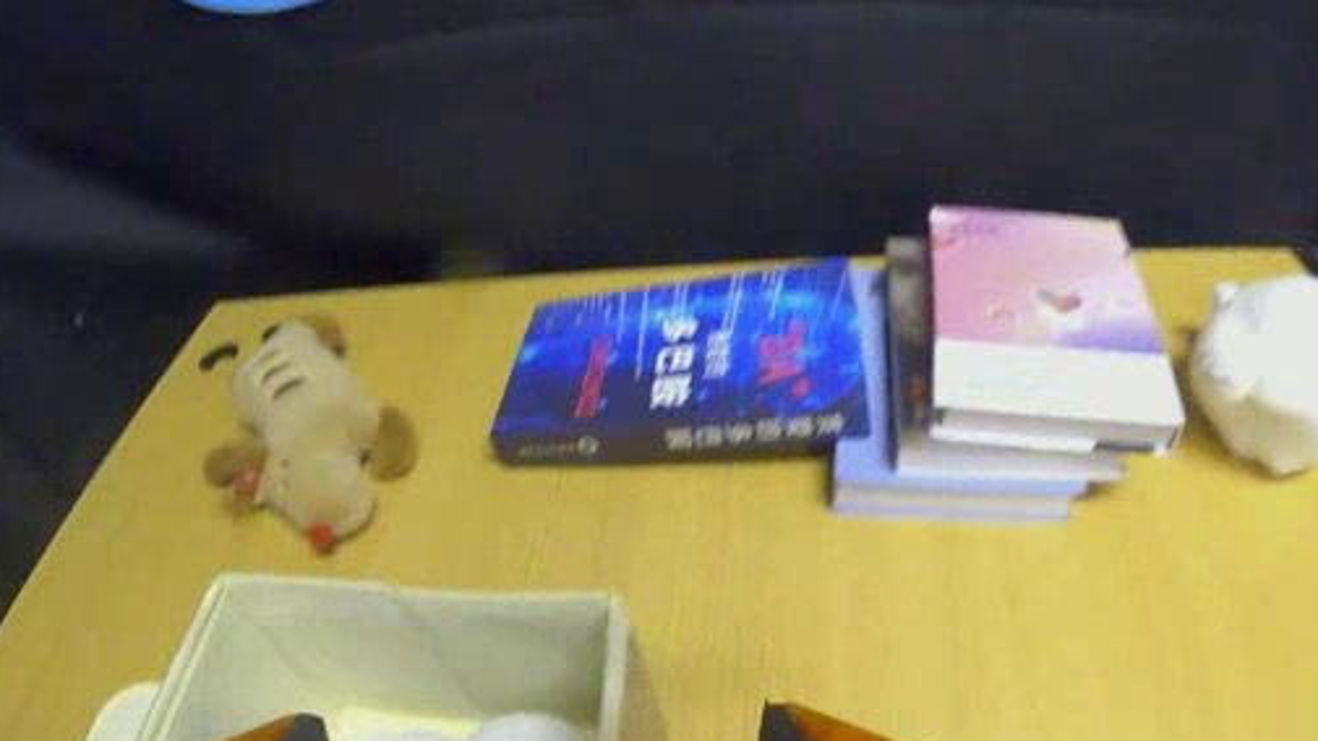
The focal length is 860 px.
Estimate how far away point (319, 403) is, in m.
0.641
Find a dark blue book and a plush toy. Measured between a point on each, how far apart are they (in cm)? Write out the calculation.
Dark blue book: pixel (682, 371), depth ≈ 59.7 cm
Plush toy: pixel (332, 442), depth ≈ 61.8 cm
Difference in the image plane ≈ 26.0 cm
Depth difference = 61.8 - 59.7 = 2.1 cm
Distance = √(difference in the image plane² + depth difference²) = √(26.0² + 2.1²) = 26.1 cm
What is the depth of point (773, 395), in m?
0.544
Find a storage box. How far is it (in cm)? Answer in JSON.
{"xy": [379, 658], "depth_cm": 40.8}
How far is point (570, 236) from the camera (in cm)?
86.1
